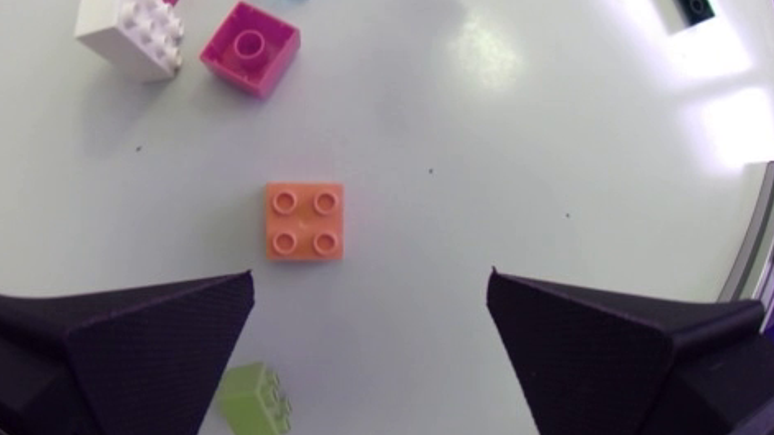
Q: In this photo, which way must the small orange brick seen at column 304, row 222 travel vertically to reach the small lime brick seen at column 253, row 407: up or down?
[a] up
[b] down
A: [b] down
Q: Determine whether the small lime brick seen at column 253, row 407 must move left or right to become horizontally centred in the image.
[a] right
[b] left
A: [a] right
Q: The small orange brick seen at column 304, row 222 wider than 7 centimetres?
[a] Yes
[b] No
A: [b] No
